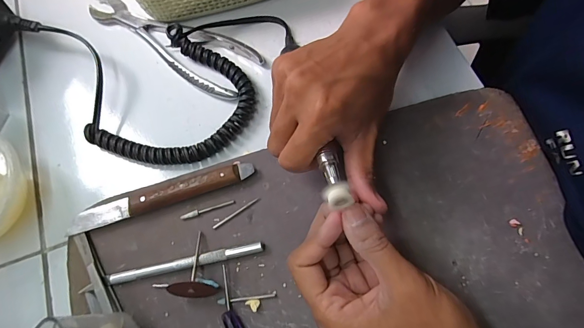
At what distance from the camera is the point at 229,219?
276 millimetres

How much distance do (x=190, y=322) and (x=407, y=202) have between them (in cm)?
18.8

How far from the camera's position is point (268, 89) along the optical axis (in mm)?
320

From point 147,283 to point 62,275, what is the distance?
0.073 m

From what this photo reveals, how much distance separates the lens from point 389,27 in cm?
25.6

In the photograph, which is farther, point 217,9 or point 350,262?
point 217,9

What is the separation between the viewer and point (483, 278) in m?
0.251

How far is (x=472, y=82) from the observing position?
0.316 metres

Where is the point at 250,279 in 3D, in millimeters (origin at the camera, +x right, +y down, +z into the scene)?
(-31, 87, 259)

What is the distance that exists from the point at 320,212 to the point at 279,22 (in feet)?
0.676

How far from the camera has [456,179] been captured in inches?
10.96

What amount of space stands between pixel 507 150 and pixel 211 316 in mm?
269

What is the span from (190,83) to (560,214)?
0.323m

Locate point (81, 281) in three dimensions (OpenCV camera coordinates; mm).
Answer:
(-161, 90, 264)

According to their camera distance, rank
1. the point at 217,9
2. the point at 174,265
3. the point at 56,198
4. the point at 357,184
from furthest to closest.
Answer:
the point at 217,9, the point at 56,198, the point at 174,265, the point at 357,184

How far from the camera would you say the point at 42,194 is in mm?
293

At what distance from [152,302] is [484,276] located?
24.5cm

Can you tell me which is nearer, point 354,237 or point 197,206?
point 354,237

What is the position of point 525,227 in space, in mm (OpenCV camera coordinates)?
(176, 48, 260)

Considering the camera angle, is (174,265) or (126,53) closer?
(174,265)

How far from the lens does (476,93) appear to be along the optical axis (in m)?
0.302

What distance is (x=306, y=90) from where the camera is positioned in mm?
215

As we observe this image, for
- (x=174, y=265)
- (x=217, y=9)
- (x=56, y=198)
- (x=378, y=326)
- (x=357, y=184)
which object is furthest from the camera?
(x=217, y=9)
